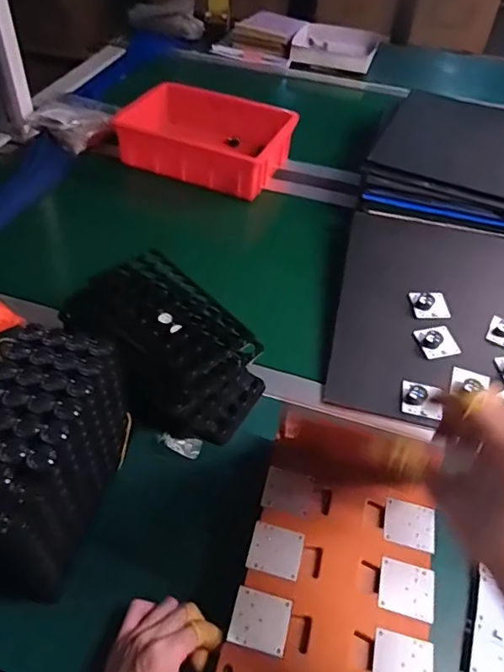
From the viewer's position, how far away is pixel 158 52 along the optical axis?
1292 mm

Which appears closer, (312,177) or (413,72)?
(312,177)

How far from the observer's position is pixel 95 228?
0.933 metres

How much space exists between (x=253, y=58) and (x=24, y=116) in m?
0.597

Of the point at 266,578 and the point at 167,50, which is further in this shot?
the point at 167,50

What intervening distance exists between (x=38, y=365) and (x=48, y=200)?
523 mm

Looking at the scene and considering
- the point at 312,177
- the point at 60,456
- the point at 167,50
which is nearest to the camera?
the point at 60,456

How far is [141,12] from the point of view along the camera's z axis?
1.301m

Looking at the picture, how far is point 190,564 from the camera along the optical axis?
520mm

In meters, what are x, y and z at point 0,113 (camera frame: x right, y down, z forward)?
(-0.499, -0.441, 1.016)

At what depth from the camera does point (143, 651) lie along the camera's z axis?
403mm

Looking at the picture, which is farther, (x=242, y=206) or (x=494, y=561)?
(x=242, y=206)

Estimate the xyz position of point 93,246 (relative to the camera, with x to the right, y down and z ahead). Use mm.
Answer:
(-282, -159, 918)

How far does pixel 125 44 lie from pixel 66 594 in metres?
1.351

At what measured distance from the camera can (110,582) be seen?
19.43 inches

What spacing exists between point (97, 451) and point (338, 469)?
0.806 ft

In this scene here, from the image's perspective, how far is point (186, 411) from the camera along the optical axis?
54.9 cm

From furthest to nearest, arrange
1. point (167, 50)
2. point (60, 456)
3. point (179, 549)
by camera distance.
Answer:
1. point (167, 50)
2. point (179, 549)
3. point (60, 456)

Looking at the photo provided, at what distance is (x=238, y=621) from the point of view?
441 mm

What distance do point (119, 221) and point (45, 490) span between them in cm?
65.1

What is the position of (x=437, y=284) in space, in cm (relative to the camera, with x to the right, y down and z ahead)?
(26.6, -7.4, 75.7)

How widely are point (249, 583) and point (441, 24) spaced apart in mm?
2442

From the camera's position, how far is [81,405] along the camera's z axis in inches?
17.30
